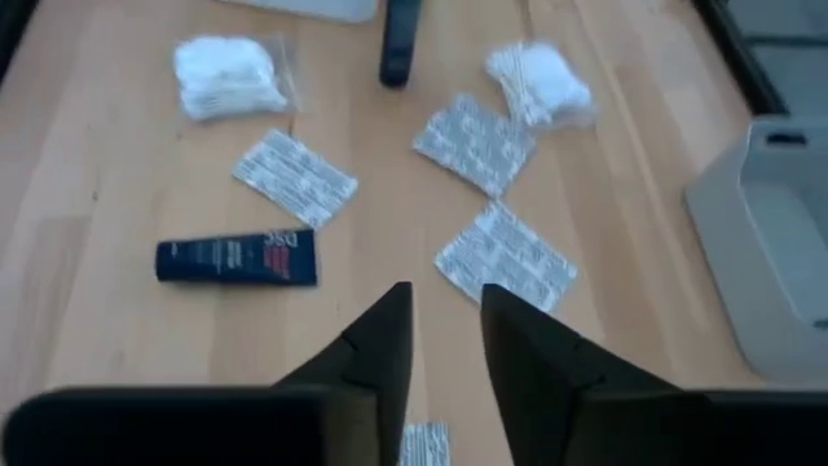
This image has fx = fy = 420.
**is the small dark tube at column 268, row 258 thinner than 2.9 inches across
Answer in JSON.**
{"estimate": true}

